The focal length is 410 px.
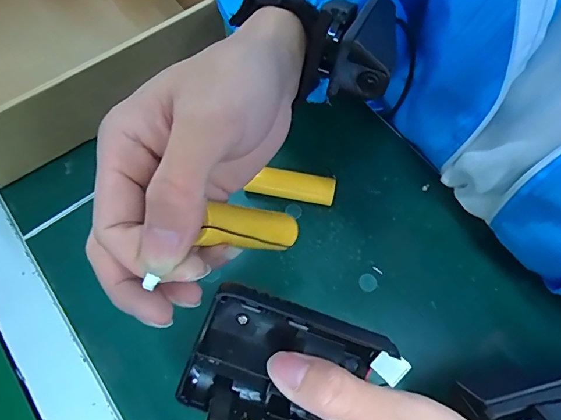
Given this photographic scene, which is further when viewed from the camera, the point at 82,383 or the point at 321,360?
the point at 82,383

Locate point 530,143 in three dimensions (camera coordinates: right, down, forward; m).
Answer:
(0.134, -0.036, 0.222)

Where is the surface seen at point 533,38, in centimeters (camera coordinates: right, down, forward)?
(11.7, -8.0, 19.0)

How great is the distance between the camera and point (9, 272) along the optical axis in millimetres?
305

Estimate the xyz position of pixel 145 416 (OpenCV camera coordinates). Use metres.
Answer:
(-0.088, 0.135, 0.269)

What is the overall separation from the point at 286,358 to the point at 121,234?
0.286ft

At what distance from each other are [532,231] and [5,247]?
1.215 feet

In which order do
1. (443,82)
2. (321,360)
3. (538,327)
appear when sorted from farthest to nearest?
(538,327) > (443,82) > (321,360)

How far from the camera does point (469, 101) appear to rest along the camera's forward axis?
0.835 ft

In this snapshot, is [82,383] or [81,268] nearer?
[82,383]

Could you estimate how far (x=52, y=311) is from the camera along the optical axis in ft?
0.976

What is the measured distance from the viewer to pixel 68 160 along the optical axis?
340 mm

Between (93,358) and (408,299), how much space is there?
22.9cm

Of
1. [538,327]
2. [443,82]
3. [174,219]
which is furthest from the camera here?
[538,327]

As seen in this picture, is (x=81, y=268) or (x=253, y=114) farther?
(x=81, y=268)

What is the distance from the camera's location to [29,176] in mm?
337

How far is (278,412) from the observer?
0.643ft

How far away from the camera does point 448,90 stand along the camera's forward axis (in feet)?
0.880

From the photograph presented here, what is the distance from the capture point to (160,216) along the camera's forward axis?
141mm

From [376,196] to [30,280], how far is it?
0.898 ft

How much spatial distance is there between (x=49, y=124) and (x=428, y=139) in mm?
284

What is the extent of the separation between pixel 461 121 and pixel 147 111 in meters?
0.205

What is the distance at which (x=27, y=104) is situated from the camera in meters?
0.278
